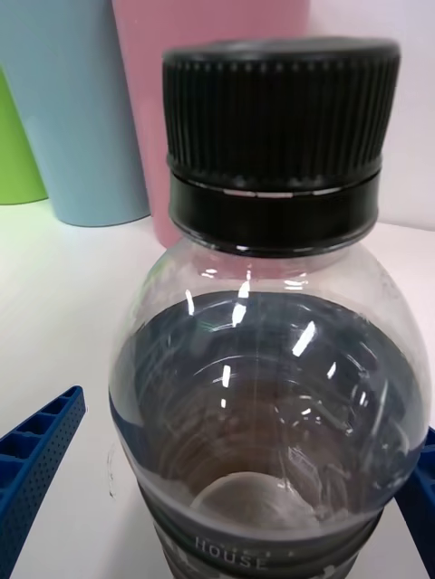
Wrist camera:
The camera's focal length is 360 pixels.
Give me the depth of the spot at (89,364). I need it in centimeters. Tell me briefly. Looks like 24.9 cm.
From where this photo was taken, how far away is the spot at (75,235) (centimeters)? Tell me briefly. Close to 40.7 cm.
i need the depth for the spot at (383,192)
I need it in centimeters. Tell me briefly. Around 38.5 cm.
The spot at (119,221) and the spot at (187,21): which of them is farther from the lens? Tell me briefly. The spot at (119,221) lies farther out.
